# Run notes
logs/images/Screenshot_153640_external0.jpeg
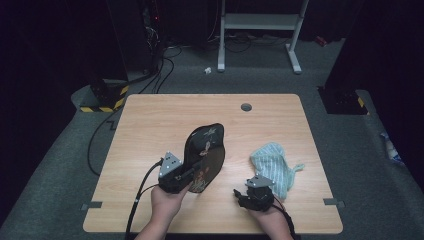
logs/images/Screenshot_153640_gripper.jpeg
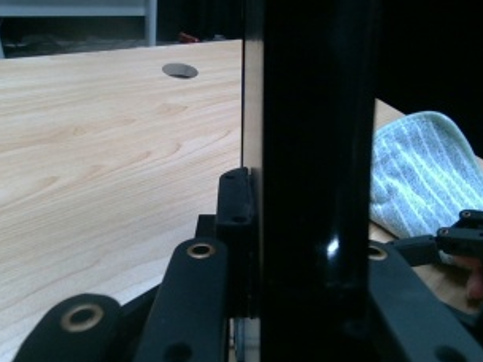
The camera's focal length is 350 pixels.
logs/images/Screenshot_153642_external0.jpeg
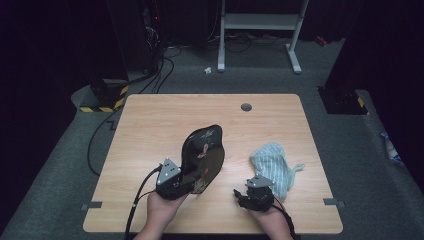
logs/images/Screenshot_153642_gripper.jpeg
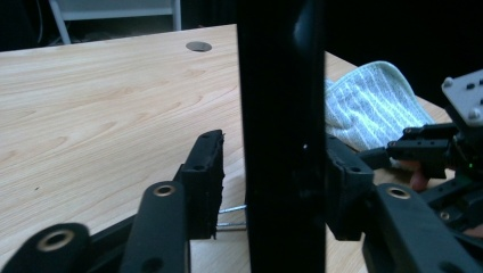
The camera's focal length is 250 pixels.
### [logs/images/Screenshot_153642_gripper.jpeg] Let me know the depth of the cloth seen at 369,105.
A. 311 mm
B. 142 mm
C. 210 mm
A

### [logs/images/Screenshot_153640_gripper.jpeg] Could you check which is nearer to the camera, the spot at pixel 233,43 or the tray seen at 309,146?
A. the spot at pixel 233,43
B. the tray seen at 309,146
B

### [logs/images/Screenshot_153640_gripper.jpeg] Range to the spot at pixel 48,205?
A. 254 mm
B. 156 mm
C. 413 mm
A

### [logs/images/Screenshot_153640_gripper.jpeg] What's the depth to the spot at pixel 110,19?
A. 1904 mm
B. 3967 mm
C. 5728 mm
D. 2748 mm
A

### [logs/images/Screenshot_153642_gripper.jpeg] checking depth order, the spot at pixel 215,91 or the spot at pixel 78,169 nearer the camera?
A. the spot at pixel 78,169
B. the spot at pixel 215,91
A

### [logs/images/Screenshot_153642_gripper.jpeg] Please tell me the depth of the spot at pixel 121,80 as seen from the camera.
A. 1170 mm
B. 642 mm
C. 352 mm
C

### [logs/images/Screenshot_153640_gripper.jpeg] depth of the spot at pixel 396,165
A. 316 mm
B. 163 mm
A

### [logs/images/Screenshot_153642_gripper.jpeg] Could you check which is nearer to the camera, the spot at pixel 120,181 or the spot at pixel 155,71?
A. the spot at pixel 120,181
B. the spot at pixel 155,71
A

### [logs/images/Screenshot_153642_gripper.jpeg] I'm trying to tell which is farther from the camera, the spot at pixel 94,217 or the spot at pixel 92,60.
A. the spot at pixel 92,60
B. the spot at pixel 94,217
A

